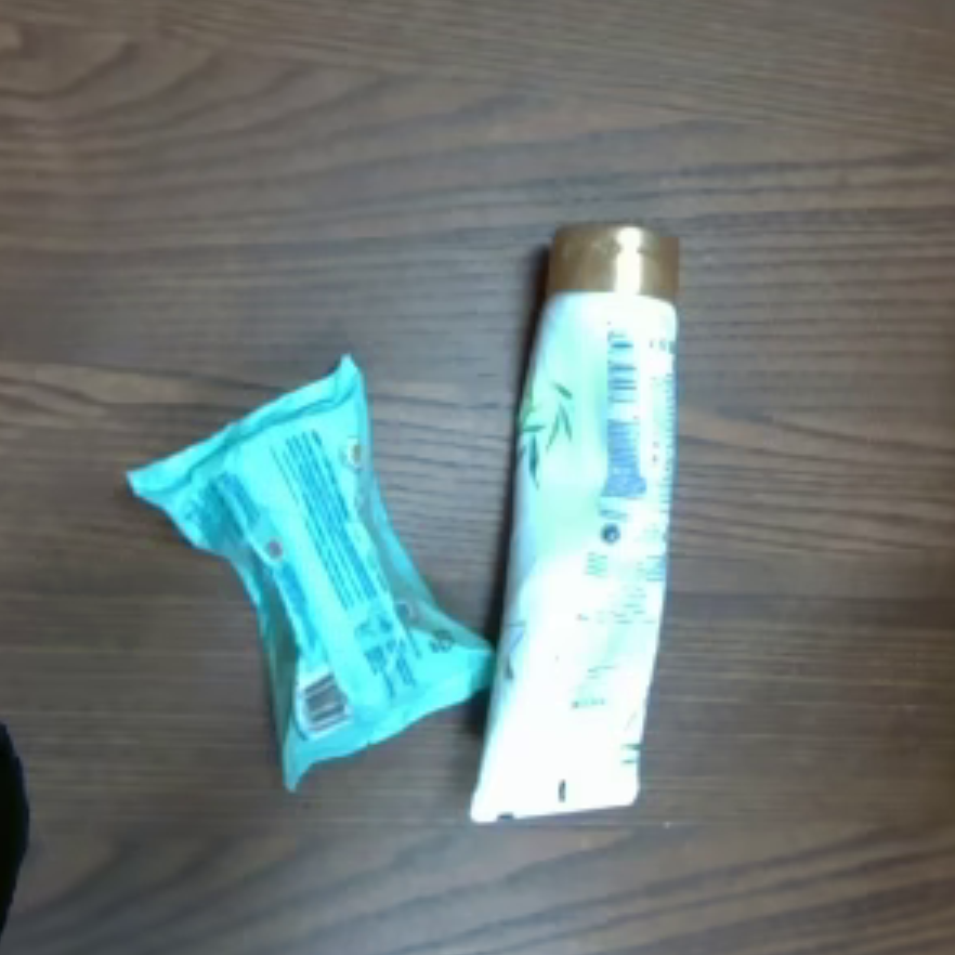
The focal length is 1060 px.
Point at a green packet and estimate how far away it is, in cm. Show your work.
Location: (271, 492)
Edge pixels: (240, 419), (401, 727)
Span in the image = √((401 - 240)² + (727 - 419)²) = 348 px
True span ≈ 11.9 cm
Depth = focal length × true span / span in the image = 1060 × 11.9 / 348 = 36.2 cm
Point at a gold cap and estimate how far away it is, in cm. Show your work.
Location: (609, 258)
Edge pixels: (551, 257), (678, 264)
Span in the image = √((678 - 551)² + (264 - 257)²) = 127 px
True span ≈ 4.6 cm
Depth = focal length × true span / span in the image = 1060 × 4.6 / 127 = 38.4 cm
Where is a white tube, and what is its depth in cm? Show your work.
Location: (602, 391)
Edge pixels: (554, 813), (626, 229)
Span in the image = √((626 - 554)² + (813 - 229)²) = 588 px
True span ≈ 20.9 cm
Depth = focal length × true span / span in the image = 1060 × 20.9 / 588 = 37.7 cm
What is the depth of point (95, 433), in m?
0.371
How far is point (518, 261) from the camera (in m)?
0.411
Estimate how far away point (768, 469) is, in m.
0.425
